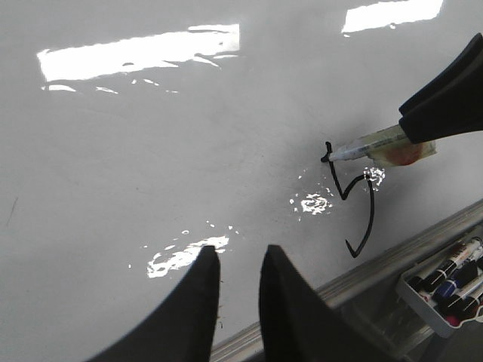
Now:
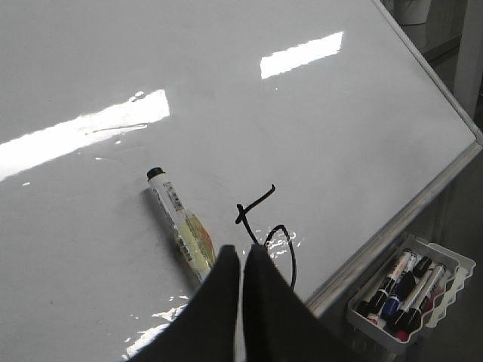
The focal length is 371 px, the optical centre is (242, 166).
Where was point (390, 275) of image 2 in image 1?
[453, 259]
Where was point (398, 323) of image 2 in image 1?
[451, 307]
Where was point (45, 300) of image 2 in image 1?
[131, 185]
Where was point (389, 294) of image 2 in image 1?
[448, 277]
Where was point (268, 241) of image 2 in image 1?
[350, 188]
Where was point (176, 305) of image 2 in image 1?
[250, 224]
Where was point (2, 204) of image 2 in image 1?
[104, 81]
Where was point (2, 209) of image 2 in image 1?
[103, 86]
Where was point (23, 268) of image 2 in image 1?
[115, 149]
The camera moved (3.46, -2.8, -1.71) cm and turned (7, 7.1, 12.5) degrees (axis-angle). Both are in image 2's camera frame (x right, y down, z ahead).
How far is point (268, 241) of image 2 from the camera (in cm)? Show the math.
In image 1: (350, 188)
Lens distortion: small
With the camera's turn undone = (350, 188) rotated by (-7, -7.1, -12.5) degrees = (310, 214)
Disparity in x = 310 − 268 = 42 px
Pixels from centre = 310 − 242 = 68 px
Depth = (focal length × move right − pixels from centre × move ahead) ÷ disparity = (371 × 3.46 − 68 × (-1.71)) ÷ 42 = (1283.66 − (-116.28)) ÷ 42 = 1399.94 ÷ 42 = 33.3 cm
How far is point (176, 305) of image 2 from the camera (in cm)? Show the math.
In image 1: (250, 224)
Lens distortion: small
With the camera's turn undone = (250, 224) rotated by (-7, -7.1, -12.5) degrees = (222, 273)
Disparity in x = 222 − 176 = 46 px
Pixels from centre = 222 − 242 = -20 px
Depth = (focal length × move right − pixels from centre × move ahead) ÷ disparity = (371 × 3.46 − (-20) × (-1.71)) ÷ 46 = (1283.66 − 34.2) ÷ 46 = 1249.46 ÷ 46 = 27.2 cm
